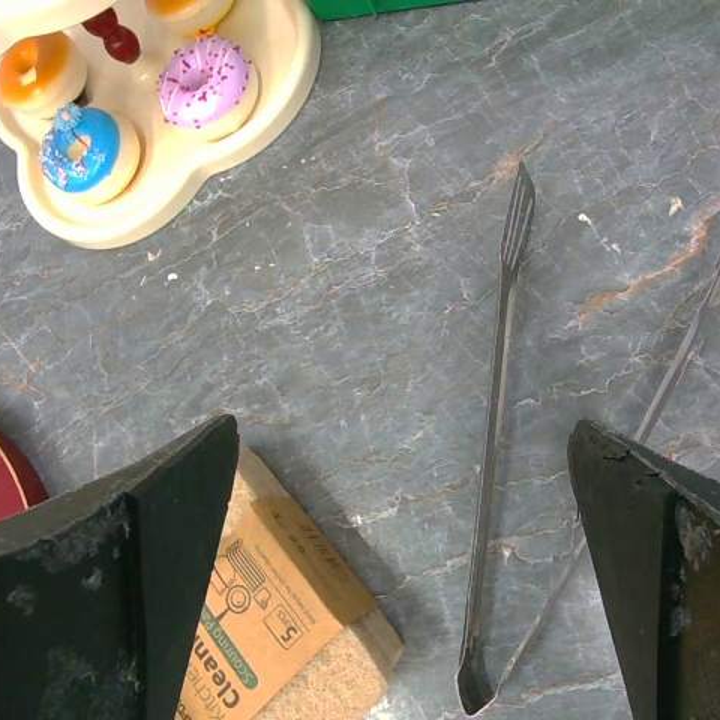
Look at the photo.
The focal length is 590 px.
How much farther forward along the approach axis is the purple donut at <203, 83> than the fingertips? Give it in metres. Return JSON.
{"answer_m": 0.305}
If the gripper were to line up with the purple donut at <203, 83>, would it shift left or right? Return JSON.
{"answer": "left"}
Is the blue donut at <89, 126> at a distance of less than 0.6 m from the tips of the gripper fingers? Return JSON.
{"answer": true}
